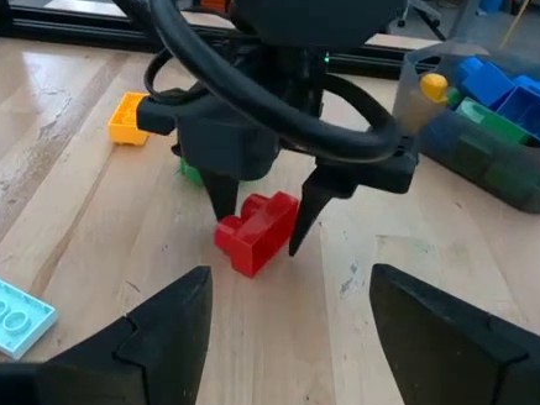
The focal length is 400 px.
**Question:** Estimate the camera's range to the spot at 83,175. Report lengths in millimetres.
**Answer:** 340 mm

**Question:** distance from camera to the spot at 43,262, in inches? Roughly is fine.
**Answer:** 11 in

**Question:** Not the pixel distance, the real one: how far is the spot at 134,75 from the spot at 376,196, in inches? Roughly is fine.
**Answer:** 13 in

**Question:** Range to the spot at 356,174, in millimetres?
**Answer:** 229 mm

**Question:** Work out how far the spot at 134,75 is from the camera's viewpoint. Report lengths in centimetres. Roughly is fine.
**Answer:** 49 cm

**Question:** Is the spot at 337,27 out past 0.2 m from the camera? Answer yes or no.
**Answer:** no

